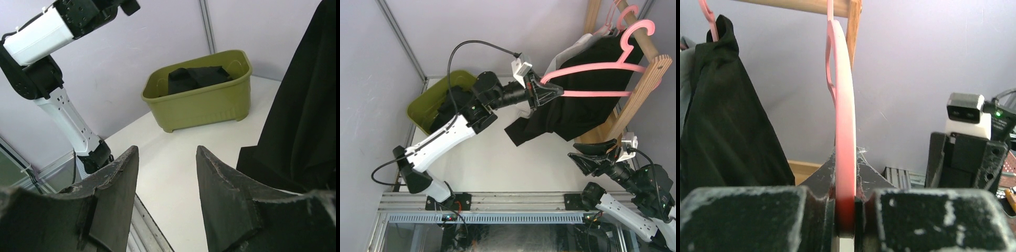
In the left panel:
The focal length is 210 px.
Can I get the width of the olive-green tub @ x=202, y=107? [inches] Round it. It's about 14 in across.
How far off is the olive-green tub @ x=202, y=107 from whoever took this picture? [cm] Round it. Roughly 68 cm.
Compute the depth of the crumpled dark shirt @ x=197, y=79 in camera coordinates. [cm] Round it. Maybe 66 cm.
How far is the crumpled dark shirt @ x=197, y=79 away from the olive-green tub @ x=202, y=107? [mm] Roughly 96 mm in a straight line.
